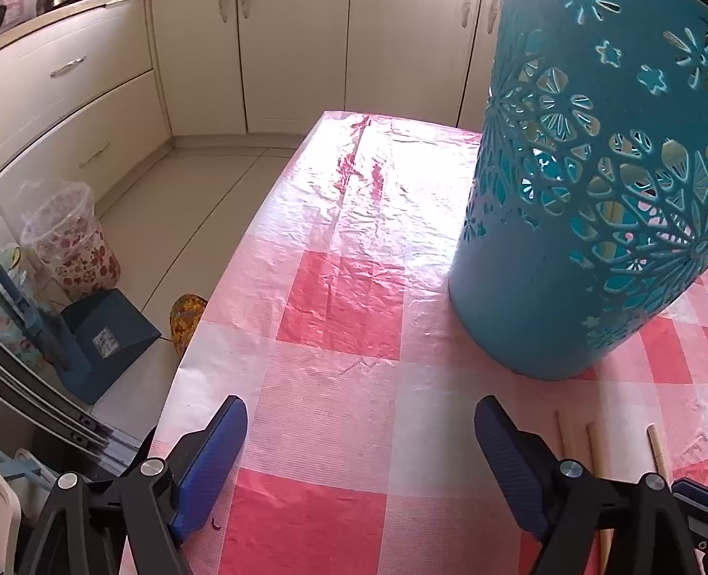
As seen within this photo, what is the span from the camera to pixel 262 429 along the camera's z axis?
113mm

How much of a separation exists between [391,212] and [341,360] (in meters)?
0.108

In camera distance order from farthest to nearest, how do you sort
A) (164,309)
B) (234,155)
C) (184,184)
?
(234,155) > (184,184) > (164,309)

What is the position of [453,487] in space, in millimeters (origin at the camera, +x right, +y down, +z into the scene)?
(37, 74, 103)

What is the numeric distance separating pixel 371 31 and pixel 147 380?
1077 mm

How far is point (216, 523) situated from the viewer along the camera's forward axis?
0.086m

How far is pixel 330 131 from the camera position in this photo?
0.276 m

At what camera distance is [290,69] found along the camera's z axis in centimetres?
90.4

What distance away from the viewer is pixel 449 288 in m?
0.166

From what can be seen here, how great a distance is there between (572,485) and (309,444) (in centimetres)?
9.0

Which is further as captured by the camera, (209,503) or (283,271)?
(283,271)

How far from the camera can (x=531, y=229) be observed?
0.096 metres

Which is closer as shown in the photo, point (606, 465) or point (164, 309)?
point (606, 465)

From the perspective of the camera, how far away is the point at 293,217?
0.191 metres

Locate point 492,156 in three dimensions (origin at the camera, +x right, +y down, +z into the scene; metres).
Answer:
(0.049, -0.048, 0.105)

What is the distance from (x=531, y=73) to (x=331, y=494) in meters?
0.149

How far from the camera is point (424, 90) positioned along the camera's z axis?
886 mm

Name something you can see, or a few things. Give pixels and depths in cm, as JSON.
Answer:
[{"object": "basket", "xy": [614, 189], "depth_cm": 6.4}]
